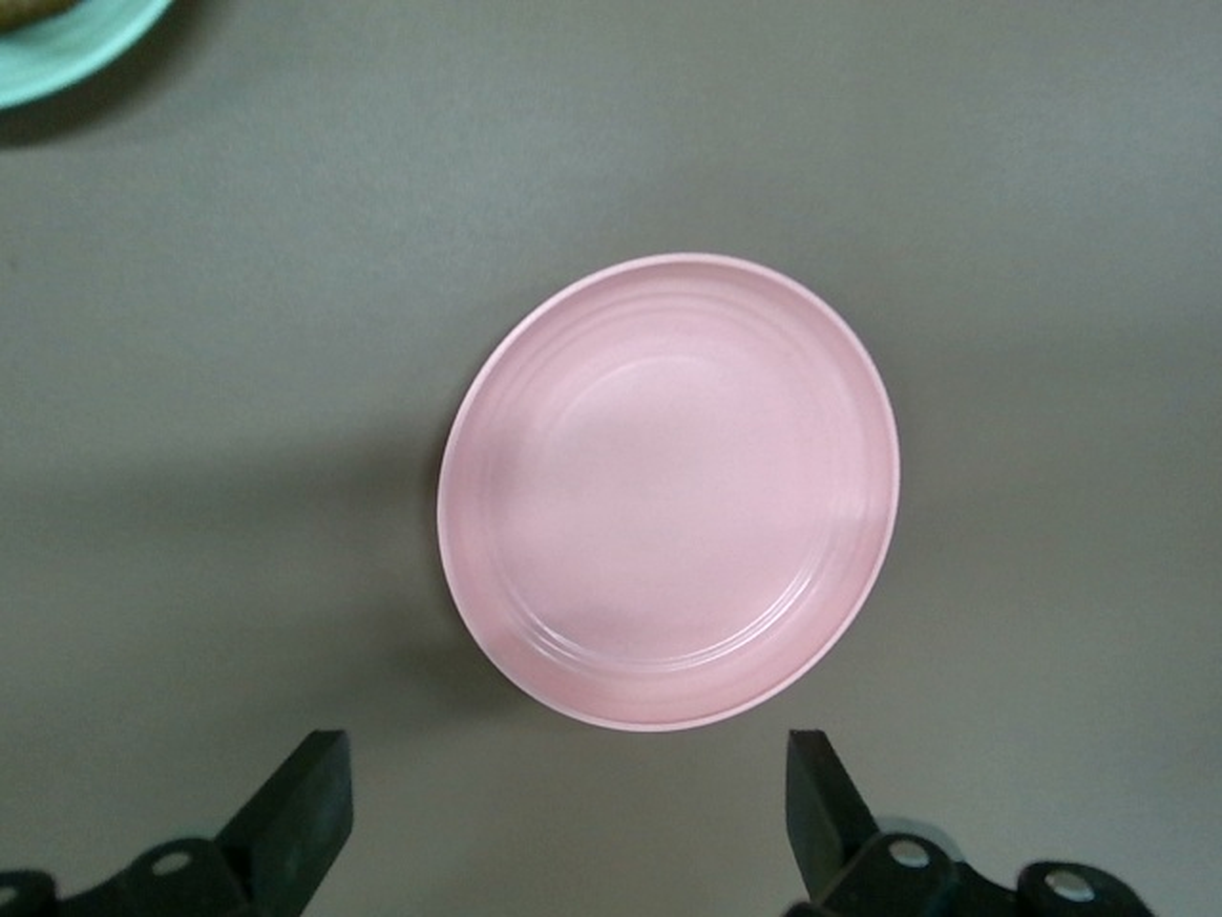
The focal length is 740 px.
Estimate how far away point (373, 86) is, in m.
0.262
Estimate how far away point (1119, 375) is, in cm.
38.3
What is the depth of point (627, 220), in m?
0.297
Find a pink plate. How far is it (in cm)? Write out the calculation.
Position in the image: (669, 490)
Edges: (669, 255), (669, 730)
Span in the image = 730 - 255 = 475 px
True span ≈ 19.9 cm
Distance from the camera = focal length · true span / span in the image = 740 · 19.9 / 475 = 31.0 cm
